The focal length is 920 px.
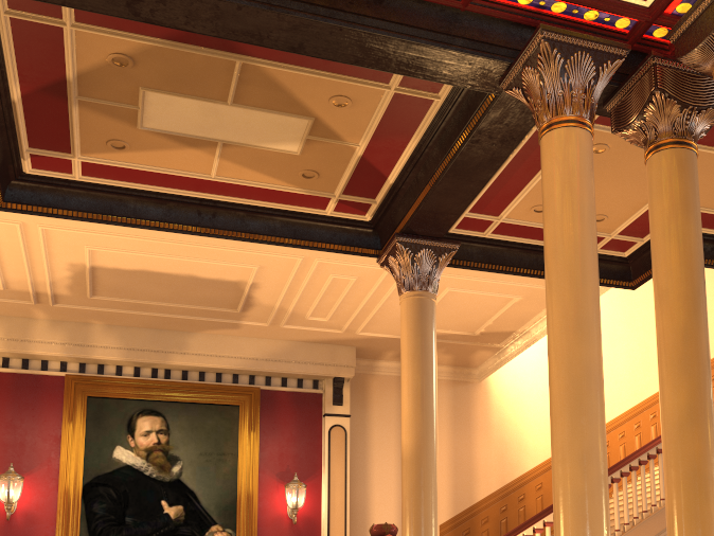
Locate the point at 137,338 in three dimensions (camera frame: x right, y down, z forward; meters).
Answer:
(-2.91, 0.97, 12.88)

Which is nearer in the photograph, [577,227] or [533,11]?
[577,227]

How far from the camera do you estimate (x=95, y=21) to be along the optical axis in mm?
6951

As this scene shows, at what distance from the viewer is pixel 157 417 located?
508 inches

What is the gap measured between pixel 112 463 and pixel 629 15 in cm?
893

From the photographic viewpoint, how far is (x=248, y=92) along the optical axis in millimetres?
7636

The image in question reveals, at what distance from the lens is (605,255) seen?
33.4ft

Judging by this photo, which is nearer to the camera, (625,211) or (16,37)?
(16,37)

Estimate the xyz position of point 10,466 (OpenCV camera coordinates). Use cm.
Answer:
(-432, 251, 1199)

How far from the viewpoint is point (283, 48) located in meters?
6.59

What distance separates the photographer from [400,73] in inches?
267

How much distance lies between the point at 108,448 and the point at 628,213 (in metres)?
7.44

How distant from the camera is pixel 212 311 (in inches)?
487

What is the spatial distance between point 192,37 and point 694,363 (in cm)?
412

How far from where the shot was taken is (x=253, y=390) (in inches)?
526

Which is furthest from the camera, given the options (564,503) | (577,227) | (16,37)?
(16,37)

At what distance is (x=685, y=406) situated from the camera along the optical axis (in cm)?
572

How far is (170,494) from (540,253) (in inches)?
238

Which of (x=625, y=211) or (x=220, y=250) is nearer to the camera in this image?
(x=625, y=211)

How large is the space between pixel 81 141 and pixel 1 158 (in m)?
0.67

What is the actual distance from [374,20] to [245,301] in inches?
240

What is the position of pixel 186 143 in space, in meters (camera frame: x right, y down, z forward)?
(-1.40, -0.98, 8.34)

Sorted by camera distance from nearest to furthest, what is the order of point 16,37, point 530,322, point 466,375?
point 16,37 < point 530,322 < point 466,375
